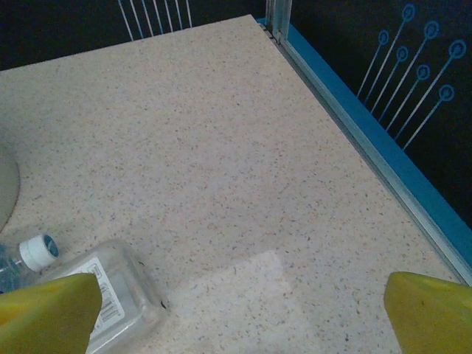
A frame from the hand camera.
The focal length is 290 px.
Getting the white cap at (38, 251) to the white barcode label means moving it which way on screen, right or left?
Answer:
right
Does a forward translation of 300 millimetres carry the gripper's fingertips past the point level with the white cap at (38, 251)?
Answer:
Yes.
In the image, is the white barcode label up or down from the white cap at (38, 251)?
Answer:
down
